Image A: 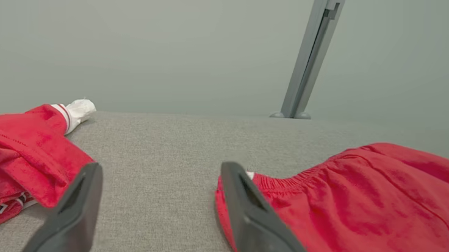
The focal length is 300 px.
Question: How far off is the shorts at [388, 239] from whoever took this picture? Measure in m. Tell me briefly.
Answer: Roughly 0.243 metres from the viewpoint.

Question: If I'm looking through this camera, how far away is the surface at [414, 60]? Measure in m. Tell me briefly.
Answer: Roughly 0.813 metres from the viewpoint.

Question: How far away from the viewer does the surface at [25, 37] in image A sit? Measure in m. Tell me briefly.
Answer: Approximately 0.594 metres.

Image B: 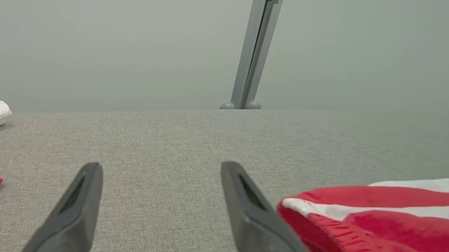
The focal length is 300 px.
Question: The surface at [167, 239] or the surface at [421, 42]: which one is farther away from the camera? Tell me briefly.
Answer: The surface at [421, 42] sits farther back.

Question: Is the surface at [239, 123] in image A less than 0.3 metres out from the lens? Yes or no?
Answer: no

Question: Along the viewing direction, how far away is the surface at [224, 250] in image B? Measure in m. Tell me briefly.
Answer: Maybe 0.210 metres.

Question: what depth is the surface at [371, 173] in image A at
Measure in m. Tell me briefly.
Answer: Around 0.274 metres.

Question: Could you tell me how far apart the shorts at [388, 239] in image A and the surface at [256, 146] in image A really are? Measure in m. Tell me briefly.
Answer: approx 0.177 metres

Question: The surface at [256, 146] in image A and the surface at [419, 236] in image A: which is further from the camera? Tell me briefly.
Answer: The surface at [256, 146] in image A is further away.

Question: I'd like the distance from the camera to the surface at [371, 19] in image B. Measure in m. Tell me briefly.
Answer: 0.780 metres.

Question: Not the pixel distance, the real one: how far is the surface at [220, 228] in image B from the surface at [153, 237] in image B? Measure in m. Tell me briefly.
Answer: My estimate is 0.052 metres.

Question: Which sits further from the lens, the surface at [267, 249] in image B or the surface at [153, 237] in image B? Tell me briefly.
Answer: Probably the surface at [153, 237] in image B.

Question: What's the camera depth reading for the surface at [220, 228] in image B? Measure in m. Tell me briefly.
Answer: That's 0.227 metres.

